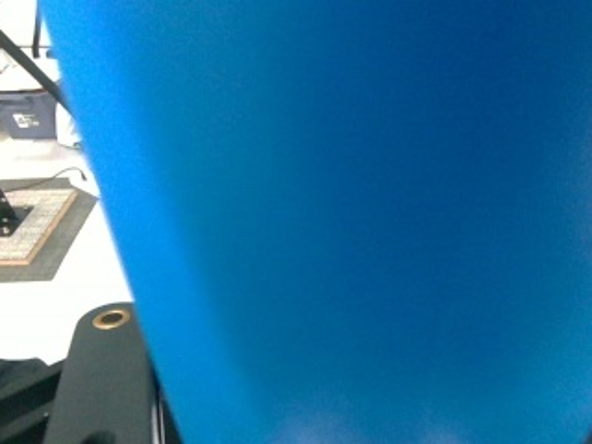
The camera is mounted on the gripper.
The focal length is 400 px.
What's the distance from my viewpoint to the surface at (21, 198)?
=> 1.43 meters
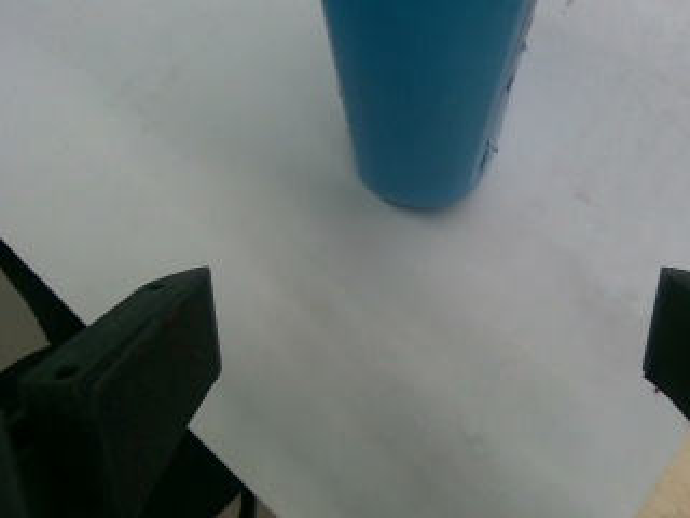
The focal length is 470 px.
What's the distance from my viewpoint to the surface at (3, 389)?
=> 0.29 meters
